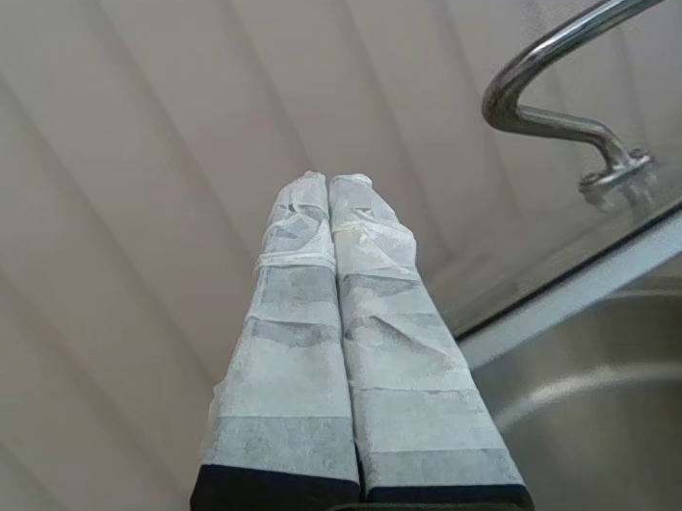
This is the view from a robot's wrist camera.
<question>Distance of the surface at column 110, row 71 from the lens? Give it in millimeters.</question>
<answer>Approximately 383 millimeters.</answer>
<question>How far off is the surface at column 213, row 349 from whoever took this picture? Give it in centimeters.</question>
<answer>Approximately 48.7 centimeters.</answer>
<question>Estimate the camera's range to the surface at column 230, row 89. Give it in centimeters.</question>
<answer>Approximately 42.2 centimeters.</answer>
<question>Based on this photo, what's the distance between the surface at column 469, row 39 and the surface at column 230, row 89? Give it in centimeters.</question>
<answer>Approximately 19.5 centimeters.</answer>
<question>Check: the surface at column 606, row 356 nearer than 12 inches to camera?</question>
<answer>No.</answer>
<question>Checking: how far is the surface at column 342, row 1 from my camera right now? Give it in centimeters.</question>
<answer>Approximately 43.5 centimeters.</answer>
